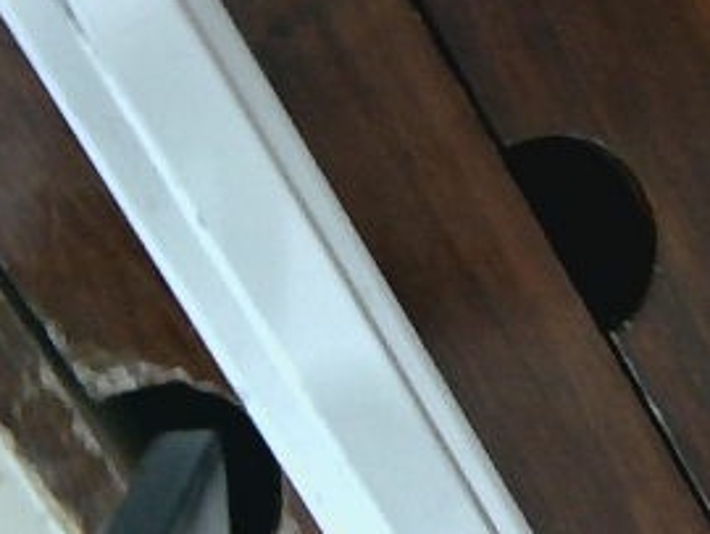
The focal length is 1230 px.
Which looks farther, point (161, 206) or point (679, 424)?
point (679, 424)

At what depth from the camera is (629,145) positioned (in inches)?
8.51

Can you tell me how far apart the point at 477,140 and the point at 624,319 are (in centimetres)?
4.3

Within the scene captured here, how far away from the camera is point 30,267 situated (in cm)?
20.5

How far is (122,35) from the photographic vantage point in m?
0.175

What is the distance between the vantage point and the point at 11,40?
7.86 inches

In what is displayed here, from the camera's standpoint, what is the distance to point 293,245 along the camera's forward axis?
181 mm

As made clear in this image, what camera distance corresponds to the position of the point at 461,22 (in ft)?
0.686

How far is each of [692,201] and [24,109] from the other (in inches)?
4.55

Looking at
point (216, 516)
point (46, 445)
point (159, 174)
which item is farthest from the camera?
point (46, 445)

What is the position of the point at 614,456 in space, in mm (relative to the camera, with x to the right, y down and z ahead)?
(47, 34, 223)

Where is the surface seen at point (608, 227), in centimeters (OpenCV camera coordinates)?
(4.5, -0.7, 21.8)

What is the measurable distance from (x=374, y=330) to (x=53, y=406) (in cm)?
5.7

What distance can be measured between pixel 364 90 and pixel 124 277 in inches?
1.95

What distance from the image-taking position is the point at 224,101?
0.579 feet

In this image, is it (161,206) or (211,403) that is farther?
(211,403)

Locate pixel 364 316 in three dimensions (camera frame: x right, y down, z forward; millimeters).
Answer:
(2, 7, 186)

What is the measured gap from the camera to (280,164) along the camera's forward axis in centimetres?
18.1

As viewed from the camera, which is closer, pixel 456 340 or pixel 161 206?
pixel 161 206

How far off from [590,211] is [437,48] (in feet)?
0.131

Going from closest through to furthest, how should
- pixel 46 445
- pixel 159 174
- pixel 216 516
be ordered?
pixel 216 516
pixel 159 174
pixel 46 445

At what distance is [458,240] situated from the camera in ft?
0.703

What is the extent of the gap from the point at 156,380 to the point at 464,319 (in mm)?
52
